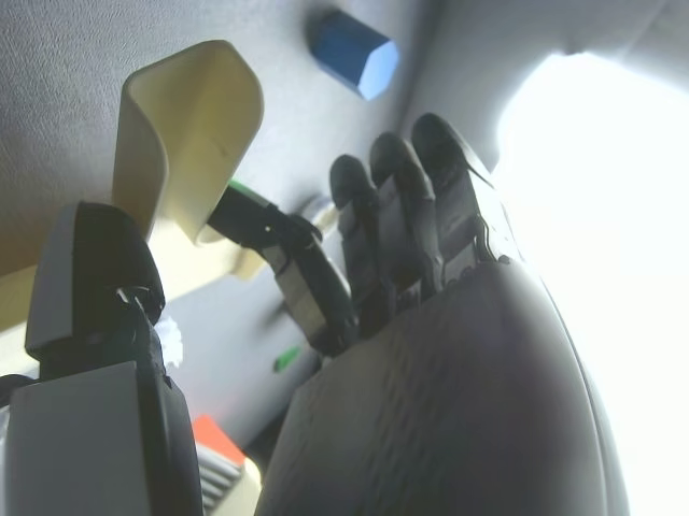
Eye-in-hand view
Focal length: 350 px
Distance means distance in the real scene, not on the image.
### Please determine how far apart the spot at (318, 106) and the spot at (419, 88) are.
131 millimetres.

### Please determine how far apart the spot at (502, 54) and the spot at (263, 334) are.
358 millimetres.

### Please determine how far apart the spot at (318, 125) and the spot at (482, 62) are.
134 millimetres.

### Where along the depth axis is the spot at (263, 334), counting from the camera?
418 millimetres.

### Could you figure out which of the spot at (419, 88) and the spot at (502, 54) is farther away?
The spot at (419, 88).

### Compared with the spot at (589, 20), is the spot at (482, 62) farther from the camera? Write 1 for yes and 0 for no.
1

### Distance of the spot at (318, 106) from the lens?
233 millimetres.

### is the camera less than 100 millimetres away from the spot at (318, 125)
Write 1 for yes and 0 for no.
0

